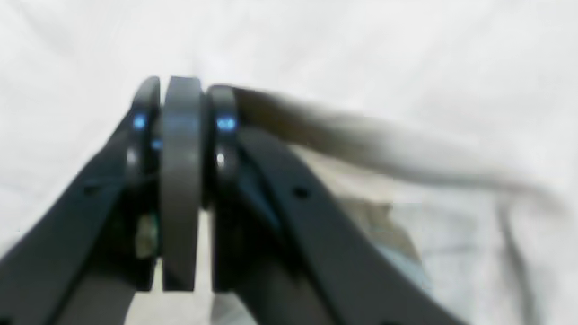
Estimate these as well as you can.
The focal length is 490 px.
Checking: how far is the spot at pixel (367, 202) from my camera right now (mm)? 187
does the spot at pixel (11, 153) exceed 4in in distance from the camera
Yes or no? yes
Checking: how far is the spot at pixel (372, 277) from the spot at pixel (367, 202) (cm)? 11.8
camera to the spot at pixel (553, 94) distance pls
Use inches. 7.1
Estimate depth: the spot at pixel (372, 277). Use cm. 7.0
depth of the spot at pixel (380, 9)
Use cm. 18.0
